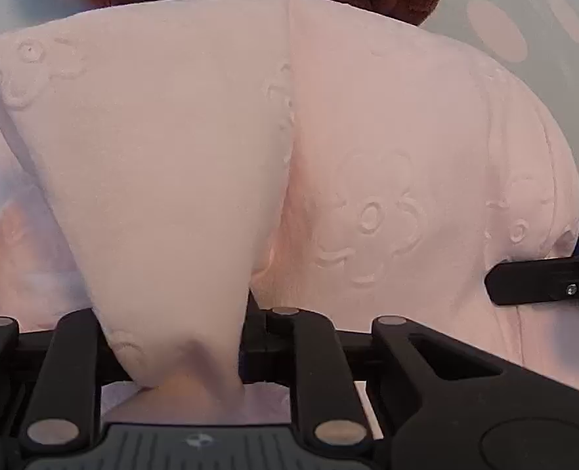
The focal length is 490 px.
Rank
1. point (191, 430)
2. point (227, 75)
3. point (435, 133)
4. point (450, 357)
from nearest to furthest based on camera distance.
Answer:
point (191, 430)
point (450, 357)
point (227, 75)
point (435, 133)

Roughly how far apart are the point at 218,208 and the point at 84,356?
4.3 centimetres

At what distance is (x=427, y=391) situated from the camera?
0.07m

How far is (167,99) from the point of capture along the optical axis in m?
0.10

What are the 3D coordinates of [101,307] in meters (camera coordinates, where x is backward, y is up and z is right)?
(-0.091, -0.015, -0.036)

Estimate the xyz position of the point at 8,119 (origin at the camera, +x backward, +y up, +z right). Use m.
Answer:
(-0.090, 0.024, -0.059)

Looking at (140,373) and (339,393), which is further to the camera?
(140,373)

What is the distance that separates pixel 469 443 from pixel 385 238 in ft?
0.31

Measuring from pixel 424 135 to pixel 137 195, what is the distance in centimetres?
10.0

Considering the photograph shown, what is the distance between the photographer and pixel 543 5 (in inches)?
17.72

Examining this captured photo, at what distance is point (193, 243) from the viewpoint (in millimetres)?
100

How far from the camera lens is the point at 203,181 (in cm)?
10.4

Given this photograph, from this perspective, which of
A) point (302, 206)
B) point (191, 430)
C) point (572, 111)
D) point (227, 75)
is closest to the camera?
point (191, 430)

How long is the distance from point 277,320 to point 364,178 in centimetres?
5.8

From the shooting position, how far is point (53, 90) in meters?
0.09

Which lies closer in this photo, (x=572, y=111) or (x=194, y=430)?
(x=194, y=430)

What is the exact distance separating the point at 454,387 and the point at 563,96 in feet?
1.42

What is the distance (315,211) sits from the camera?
0.14 metres

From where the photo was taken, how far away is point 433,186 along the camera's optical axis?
157 mm

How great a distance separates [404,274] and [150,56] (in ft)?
0.33

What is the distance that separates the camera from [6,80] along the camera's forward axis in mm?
90

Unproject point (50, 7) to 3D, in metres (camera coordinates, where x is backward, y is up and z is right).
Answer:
(-0.233, 0.129, -0.133)

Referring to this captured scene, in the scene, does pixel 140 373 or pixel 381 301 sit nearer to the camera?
pixel 140 373
